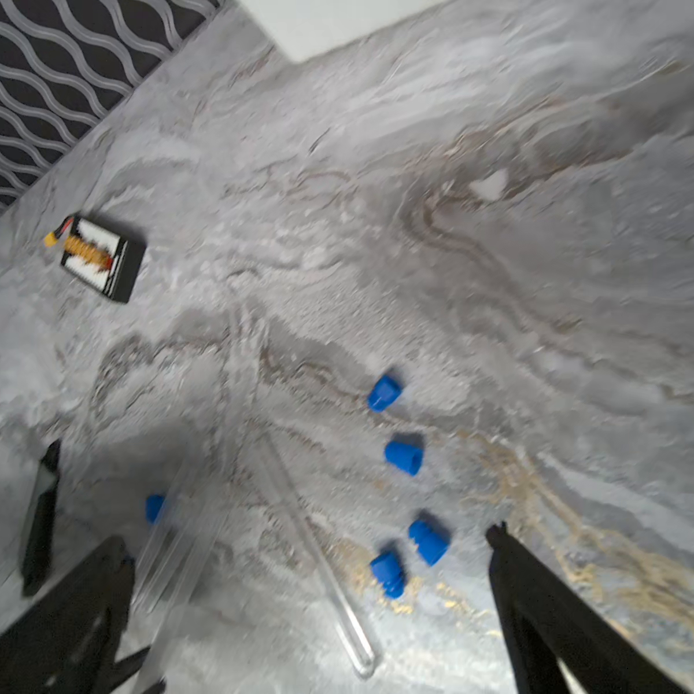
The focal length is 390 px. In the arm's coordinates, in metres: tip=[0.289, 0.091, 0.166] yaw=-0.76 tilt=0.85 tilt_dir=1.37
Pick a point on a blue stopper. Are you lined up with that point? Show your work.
Blue stopper: at (404, 456)
Where the gripper would land if lowered straight down: (460, 490)
Gap right in the image ≈ -0.028 m
Gap up in the image ≈ 0.018 m
Image right, in the arm's axes = (cos(yaw), sin(yaw)) = (cos(-0.76), sin(-0.76)) = (0.725, -0.689)
Image up, in the arm's axes = (-sin(yaw), cos(yaw)) = (0.689, 0.725)
Move = gap right × image right + gap up × image up = -0.028 × (0.725, -0.689) + 0.018 × (0.689, 0.725) = (-0.008, 0.032) m
Goal = tip + move = (0.289, 0.091) + (-0.008, 0.032) = (0.281, 0.123) m
Distance to move = √((-0.008)² + 0.032²) = 0.033 m
Lined up (within 0.02 m)? 0.033 ≥ 0.02, so no
